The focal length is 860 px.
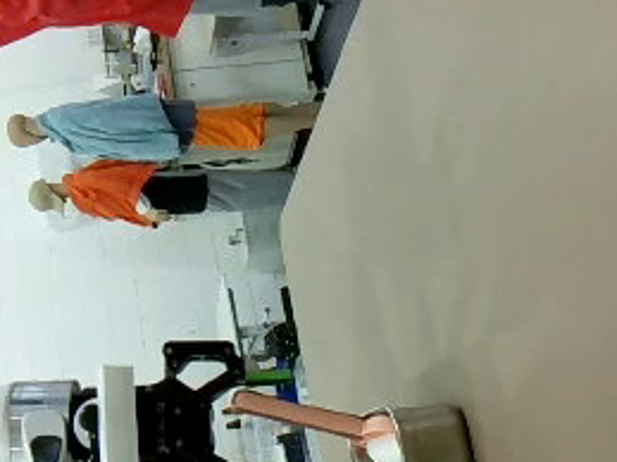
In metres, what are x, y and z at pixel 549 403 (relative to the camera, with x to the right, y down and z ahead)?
(0.139, 0.099, 0.481)

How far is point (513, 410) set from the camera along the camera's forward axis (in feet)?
1.763

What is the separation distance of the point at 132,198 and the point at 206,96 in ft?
2.675

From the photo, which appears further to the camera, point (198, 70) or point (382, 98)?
point (198, 70)

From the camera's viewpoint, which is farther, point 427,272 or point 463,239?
point 427,272

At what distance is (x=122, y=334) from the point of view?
5416 millimetres

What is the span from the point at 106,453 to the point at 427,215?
0.297 metres

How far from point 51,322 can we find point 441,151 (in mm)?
5043

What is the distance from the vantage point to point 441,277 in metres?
0.640

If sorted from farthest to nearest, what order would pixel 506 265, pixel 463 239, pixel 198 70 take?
pixel 198 70 > pixel 463 239 > pixel 506 265

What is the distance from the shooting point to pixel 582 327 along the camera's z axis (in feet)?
1.422

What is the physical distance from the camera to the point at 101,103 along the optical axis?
16.088 ft

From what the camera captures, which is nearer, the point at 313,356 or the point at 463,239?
the point at 463,239

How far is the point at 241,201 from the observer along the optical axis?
560.8 cm

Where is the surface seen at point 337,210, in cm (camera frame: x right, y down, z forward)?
(3.1, -2.2, 93.2)

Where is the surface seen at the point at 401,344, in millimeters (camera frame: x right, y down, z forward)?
(83, 101, 767)

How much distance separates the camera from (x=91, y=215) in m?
5.475

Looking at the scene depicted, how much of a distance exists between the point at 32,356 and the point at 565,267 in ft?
16.956

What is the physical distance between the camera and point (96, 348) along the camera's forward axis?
5339 mm

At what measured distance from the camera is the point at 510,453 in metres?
0.547

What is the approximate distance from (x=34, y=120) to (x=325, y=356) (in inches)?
169.64

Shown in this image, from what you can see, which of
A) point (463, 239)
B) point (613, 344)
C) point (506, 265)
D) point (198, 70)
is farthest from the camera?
point (198, 70)

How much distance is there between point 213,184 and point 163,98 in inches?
30.35
